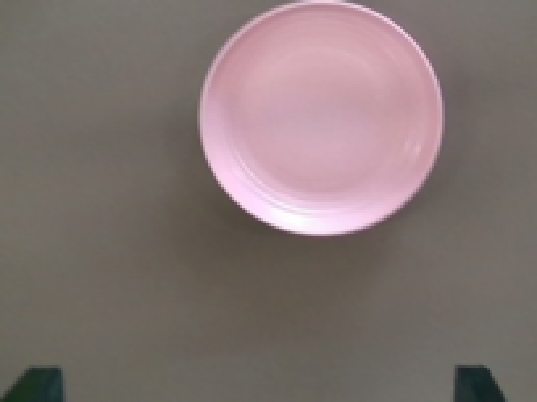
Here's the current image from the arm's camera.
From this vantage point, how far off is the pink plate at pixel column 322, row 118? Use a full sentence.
The pink plate at pixel column 322, row 118 is at a depth of 0.560 m.
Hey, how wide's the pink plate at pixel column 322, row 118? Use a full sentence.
Side to side, the width of the pink plate at pixel column 322, row 118 is about 0.198 m.
